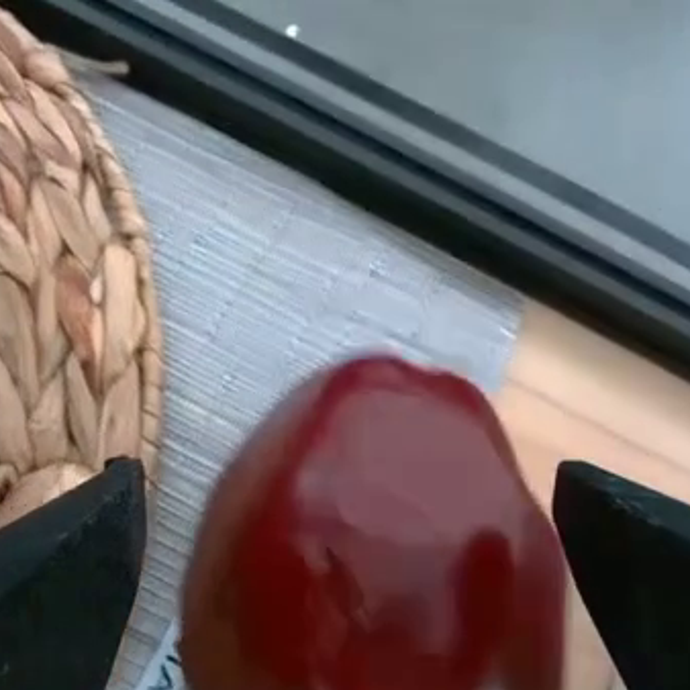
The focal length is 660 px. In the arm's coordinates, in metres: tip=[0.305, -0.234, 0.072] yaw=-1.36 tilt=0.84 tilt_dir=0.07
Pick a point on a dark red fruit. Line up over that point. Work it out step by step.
Dark red fruit: at (376, 552)
Where the gripper would land: (346, 505)
Offset right in the picture ≈ 0.004 m
Offset up in the picture ≈ -0.008 m
Picture right, in the arm's axes = (cos(yaw), sin(yaw)) = (cos(-1.36), sin(-1.36)) = (0.209, -0.978)
Picture up, in the arm's axes = (-sin(yaw), cos(yaw)) = (0.978, 0.209)
Move = offset right × picture right + offset up × picture up = 0.004 × (0.209, -0.978) + (-0.008) × (0.978, 0.209) = (-0.007, -0.006) m
New position = tip + move = (0.305, -0.234) + (-0.007, -0.006) = (0.298, -0.240) m
Length of the move = √((-0.007)² + (-0.006)²) = 0.009 m
Lined up to begin with (within 0.02 m)? 0.009 < 0.02, so yes
